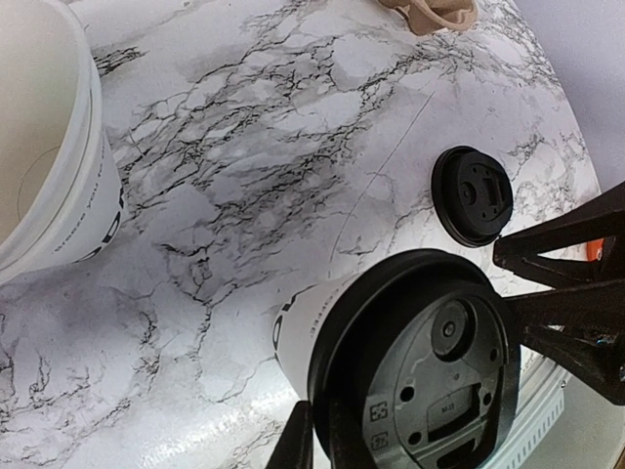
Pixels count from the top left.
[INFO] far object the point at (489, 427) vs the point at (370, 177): The point at (370, 177)
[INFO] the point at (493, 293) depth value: 0.096 metres
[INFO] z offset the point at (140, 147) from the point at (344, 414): 0.094 metres
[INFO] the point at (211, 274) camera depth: 0.185 metres
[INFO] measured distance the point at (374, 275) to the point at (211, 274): 0.119 metres
